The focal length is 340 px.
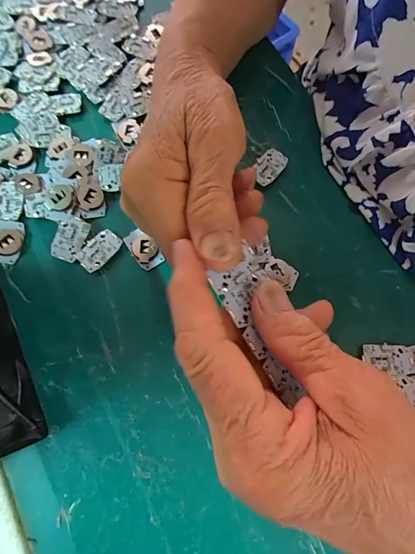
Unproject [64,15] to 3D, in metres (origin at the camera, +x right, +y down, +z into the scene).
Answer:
(-0.117, -0.214, 0.276)

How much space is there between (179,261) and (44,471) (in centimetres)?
15.6

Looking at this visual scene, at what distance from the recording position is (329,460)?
10.8 centimetres

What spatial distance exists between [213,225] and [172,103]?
63 millimetres

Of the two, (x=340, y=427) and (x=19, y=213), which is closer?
(x=340, y=427)

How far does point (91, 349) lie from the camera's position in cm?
21.4

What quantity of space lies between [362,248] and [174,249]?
0.148 meters

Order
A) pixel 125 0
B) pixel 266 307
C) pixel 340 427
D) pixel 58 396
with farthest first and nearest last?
1. pixel 125 0
2. pixel 58 396
3. pixel 266 307
4. pixel 340 427

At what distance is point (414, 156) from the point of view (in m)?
0.202

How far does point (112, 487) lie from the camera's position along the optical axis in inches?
7.61

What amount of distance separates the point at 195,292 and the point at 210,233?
29 mm

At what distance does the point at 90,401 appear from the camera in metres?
0.206

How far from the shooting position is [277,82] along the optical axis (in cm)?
26.9

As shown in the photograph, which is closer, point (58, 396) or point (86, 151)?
point (58, 396)

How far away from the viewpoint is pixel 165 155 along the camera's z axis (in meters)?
0.148

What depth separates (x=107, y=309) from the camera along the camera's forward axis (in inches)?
8.63

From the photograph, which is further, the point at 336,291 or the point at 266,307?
the point at 336,291

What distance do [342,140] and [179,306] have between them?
0.586 ft

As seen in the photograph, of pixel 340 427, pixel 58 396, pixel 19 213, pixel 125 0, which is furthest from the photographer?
pixel 125 0

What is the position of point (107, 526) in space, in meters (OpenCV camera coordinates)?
(-0.056, 0.139, 0.187)

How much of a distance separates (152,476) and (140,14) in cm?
34.8

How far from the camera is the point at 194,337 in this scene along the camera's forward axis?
12.4 centimetres

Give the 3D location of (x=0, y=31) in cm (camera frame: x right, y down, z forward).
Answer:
(-16.7, -19.8, 27.1)
